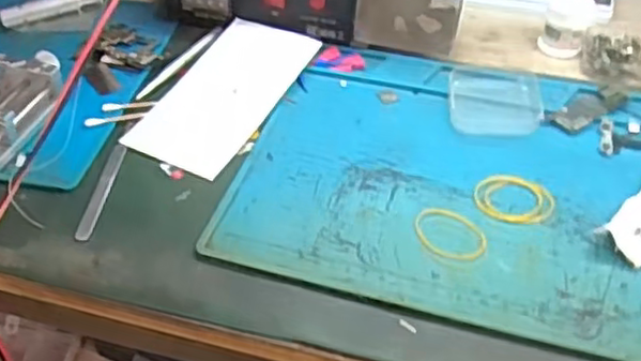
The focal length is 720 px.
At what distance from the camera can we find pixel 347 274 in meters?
0.427

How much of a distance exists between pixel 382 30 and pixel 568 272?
257 mm

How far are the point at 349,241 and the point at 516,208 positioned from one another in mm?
110

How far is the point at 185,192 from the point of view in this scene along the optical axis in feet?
1.568

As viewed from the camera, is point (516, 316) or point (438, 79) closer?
point (516, 316)

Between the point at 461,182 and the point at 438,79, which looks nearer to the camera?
the point at 461,182

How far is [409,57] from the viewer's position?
59.0 cm

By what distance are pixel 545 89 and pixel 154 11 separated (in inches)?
13.13

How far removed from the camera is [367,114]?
1.782ft

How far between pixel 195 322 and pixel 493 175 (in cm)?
22.2

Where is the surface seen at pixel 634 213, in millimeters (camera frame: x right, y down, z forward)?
(192, 21, 461)

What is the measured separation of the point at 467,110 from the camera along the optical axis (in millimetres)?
531

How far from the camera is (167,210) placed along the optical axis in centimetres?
46.3

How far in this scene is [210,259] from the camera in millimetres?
435

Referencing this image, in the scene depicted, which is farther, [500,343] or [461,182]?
[461,182]

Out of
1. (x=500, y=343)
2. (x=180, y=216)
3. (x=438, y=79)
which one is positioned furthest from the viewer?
(x=438, y=79)

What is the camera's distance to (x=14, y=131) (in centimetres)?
49.2

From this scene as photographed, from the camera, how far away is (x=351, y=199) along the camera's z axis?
474 millimetres

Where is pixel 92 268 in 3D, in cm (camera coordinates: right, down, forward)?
(-13.8, 5.3, 42.6)

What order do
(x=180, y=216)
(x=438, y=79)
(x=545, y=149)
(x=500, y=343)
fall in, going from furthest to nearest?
(x=438, y=79) > (x=545, y=149) > (x=180, y=216) > (x=500, y=343)

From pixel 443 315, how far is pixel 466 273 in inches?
1.31

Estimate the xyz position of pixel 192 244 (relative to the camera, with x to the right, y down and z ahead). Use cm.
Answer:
(-8.0, 4.0, 44.3)

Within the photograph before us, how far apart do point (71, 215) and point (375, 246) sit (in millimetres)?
196
